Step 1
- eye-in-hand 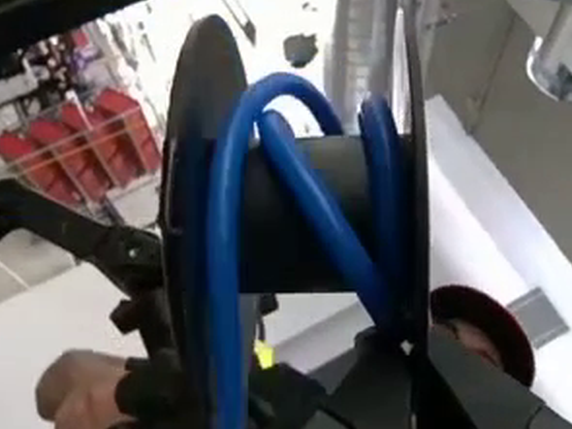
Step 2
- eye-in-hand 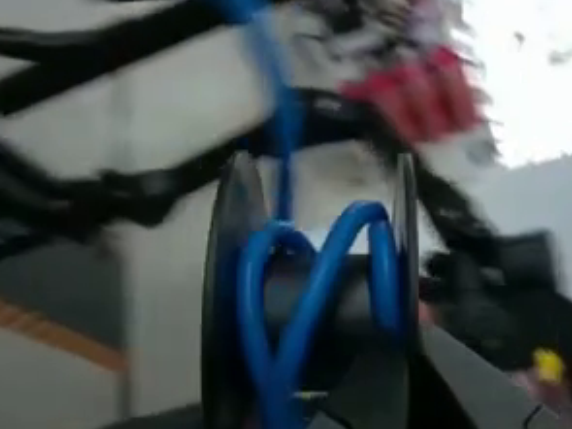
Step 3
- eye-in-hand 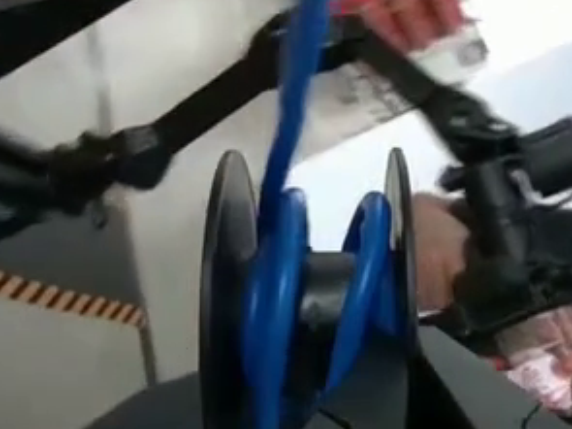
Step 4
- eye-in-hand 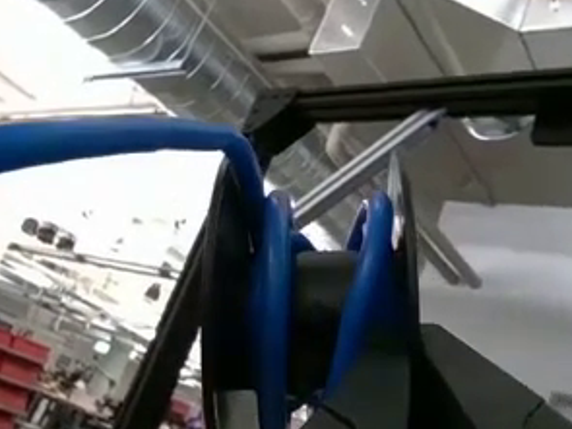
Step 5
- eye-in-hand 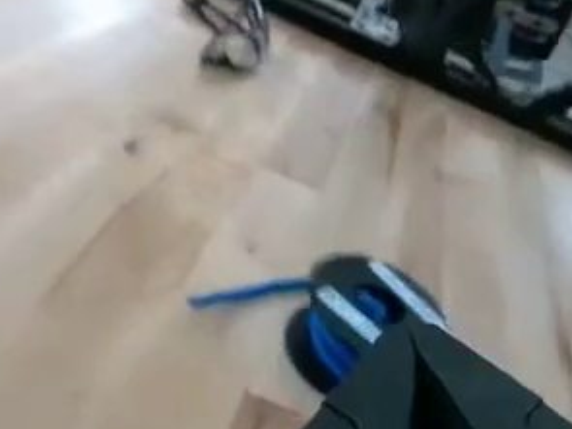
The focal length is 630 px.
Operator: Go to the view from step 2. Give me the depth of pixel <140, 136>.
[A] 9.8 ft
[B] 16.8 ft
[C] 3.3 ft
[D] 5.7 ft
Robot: [A]
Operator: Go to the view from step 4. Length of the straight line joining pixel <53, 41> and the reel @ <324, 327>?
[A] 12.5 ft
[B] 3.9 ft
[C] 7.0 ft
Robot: [A]
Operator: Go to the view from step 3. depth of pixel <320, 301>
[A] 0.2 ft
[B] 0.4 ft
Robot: [B]
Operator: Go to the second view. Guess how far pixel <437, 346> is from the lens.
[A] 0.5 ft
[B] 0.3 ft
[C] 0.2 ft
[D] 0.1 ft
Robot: [B]
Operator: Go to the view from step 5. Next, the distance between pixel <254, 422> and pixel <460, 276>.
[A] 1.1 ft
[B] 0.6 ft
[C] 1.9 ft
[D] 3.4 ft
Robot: [B]
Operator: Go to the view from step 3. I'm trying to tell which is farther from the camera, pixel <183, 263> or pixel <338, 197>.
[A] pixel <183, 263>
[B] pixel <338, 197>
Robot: [B]
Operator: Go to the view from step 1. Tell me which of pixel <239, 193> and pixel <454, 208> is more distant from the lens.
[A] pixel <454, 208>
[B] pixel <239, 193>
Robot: [A]
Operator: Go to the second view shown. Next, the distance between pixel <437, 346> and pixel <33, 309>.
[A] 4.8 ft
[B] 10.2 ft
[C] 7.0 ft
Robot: [C]
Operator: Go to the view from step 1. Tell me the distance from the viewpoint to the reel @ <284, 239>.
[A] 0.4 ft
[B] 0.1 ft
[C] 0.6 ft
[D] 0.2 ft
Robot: [A]
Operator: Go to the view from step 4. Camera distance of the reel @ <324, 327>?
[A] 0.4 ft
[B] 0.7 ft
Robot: [A]
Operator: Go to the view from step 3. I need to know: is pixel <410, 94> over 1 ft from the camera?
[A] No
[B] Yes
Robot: [B]
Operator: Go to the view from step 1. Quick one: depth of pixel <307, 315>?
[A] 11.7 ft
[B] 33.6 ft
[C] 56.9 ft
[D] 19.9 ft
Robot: [A]
